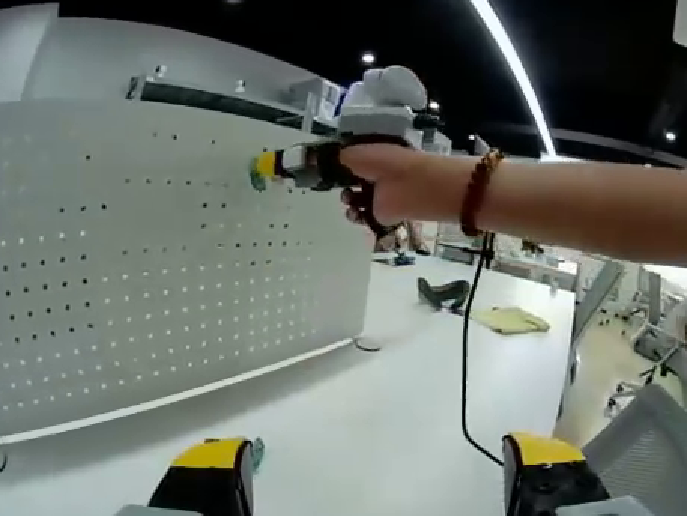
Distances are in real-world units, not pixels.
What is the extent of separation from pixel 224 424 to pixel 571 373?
1.128 metres

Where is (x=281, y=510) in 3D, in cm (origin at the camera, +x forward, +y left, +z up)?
(22.3, 6.4, -23.0)

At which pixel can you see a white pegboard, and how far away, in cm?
(125, 254), 29.6 cm

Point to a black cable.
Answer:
[463,375]

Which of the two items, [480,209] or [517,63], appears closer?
[480,209]

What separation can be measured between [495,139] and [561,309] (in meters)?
4.801

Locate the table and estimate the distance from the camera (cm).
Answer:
(349, 420), 38.0 cm

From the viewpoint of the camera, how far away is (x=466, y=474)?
279mm

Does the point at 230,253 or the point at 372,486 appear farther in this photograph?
the point at 230,253

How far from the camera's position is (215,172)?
14.24 inches

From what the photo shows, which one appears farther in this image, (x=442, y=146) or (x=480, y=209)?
(x=442, y=146)

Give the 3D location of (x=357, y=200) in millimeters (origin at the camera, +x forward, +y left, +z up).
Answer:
(303, -12, 55)

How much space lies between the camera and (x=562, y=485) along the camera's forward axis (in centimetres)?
5.3

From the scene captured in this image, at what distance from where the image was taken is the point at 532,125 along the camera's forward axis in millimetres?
4165

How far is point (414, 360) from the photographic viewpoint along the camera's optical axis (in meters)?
0.573

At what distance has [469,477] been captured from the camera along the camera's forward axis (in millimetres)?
274

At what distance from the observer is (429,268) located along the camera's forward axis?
162.0cm

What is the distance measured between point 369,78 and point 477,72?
395.9 centimetres

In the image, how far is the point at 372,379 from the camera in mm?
491

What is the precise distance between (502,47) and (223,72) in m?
2.472
